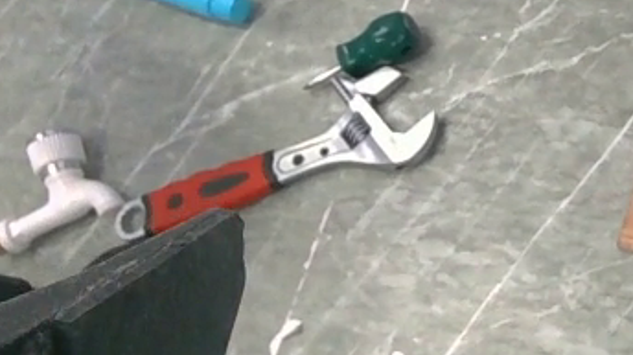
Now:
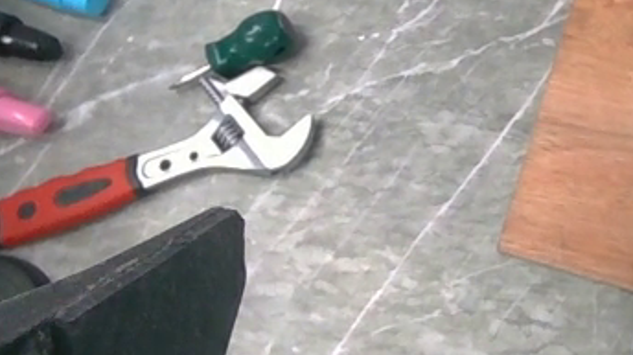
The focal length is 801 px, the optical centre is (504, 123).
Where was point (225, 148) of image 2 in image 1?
[353, 144]
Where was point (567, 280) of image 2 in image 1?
out of view
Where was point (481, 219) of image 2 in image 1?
[601, 215]
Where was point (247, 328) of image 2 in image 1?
[370, 318]
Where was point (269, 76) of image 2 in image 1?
[395, 75]
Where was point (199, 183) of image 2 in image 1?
[329, 177]
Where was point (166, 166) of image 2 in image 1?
[299, 161]
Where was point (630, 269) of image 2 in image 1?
out of view
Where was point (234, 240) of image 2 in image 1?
on the gripper
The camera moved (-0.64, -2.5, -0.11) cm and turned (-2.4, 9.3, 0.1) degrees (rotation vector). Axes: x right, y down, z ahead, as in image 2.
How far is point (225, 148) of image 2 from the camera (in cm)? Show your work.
Same point in image 1: (353, 144)
Lens distortion: small
Without the rotation = (353, 144) rotated by (2.4, -9.3, -0.1) degrees = (213, 111)
Parallax in y = 111 - 148 = -37 px
Pixels from centre = 111 - 123 = -12 px
Depth = (focal length * move down - pixels from centre * move ahead) / parallax = (801 * (-2.5) - (-12) * (-0.11)) / (-37) = (-2002.5 - 1.32) / (-37) = -2003.82 / (-37) = 54.2 cm
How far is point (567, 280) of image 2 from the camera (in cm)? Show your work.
Same point in image 1: out of view, so can't triangulate
Depth ~ 50.4 cm
